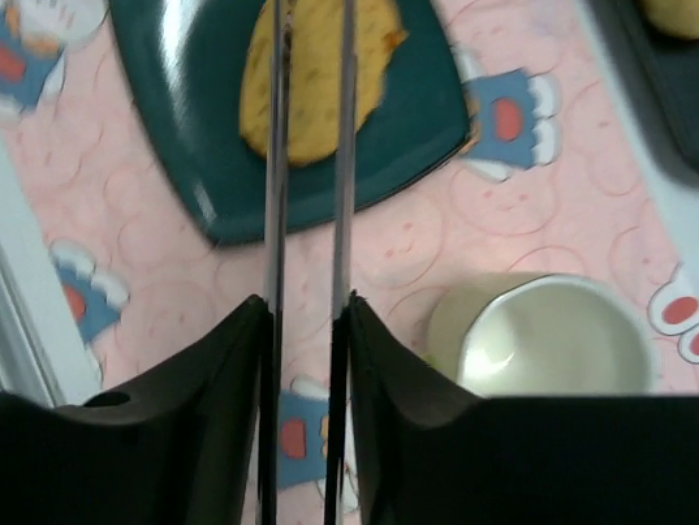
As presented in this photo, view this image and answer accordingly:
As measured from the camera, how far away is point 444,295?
0.320 m

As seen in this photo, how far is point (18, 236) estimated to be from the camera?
312mm

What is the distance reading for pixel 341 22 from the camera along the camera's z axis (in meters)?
0.281

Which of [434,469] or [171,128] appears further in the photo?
[171,128]

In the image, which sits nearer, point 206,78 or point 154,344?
point 206,78

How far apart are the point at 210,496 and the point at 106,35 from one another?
0.319 m

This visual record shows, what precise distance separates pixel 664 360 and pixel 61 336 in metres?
0.381

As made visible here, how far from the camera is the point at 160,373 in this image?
88 millimetres

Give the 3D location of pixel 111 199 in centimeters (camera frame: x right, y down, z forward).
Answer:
(-15.0, -3.9, 31.3)

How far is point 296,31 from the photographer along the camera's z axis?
0.281 meters

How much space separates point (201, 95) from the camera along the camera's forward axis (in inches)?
11.61

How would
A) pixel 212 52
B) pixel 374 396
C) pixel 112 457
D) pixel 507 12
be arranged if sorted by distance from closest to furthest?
pixel 112 457 < pixel 374 396 < pixel 212 52 < pixel 507 12

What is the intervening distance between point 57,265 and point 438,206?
9.54 inches

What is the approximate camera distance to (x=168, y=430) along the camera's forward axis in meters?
0.060

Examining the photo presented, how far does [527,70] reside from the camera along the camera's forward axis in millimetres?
318

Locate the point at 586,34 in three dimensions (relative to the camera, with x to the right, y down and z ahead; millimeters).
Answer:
(148, -142, 318)

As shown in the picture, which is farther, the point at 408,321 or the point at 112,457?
the point at 408,321

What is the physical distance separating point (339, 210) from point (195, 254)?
95 millimetres

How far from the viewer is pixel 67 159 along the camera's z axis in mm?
311

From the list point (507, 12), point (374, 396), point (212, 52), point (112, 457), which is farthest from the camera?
point (507, 12)

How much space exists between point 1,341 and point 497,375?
31.2cm

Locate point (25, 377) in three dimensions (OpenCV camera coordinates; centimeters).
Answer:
(-20.7, 7.3, 31.6)

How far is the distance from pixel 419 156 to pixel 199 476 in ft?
0.816
